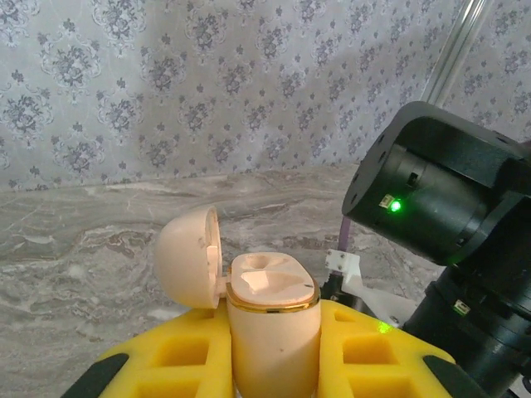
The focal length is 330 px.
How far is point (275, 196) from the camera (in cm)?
56.0
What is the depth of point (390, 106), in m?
0.769
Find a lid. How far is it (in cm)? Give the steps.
Location: (188, 261)
Edges: (188, 213), (188, 305)
Size in pixels = 305 - 213 = 92 px
Real size ~ 2.1 cm
Distance from the camera = focal length * real size / size in pixels = 330 * 2.1 / 92 = 7.5 cm
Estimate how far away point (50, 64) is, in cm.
39.3
